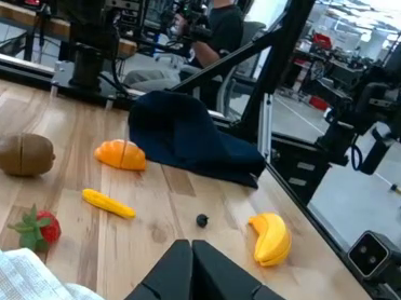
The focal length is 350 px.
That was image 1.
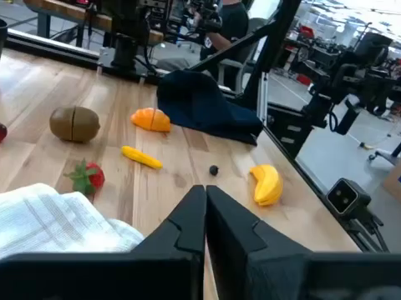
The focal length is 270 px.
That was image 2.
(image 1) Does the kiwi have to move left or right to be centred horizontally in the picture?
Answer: right
